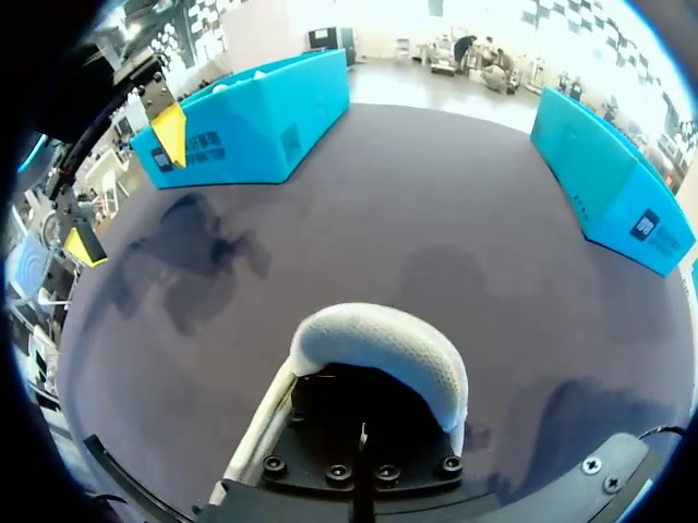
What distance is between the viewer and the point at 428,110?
395mm

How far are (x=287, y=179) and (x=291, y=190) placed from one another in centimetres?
2.8

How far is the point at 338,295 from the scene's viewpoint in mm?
180

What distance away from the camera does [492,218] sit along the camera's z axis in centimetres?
21.7

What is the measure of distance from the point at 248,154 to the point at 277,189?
6.1 cm

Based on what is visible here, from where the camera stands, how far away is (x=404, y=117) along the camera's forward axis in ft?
1.213

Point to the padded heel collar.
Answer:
(375,345)

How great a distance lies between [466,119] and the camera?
1.225 feet

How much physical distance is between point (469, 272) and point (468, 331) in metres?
0.053

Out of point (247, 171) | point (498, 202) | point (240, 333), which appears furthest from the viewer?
point (247, 171)

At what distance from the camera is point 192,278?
197mm

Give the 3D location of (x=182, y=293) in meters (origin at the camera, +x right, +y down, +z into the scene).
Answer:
(-0.193, 0.027, 0.187)

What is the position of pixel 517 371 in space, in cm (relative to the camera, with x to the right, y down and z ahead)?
(11.8, 7.9, 13.5)

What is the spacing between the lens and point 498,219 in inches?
8.50

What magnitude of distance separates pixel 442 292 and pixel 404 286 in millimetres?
32

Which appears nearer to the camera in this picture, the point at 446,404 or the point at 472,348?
the point at 446,404

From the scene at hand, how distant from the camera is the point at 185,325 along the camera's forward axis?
169 millimetres

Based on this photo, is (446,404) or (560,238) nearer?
(446,404)
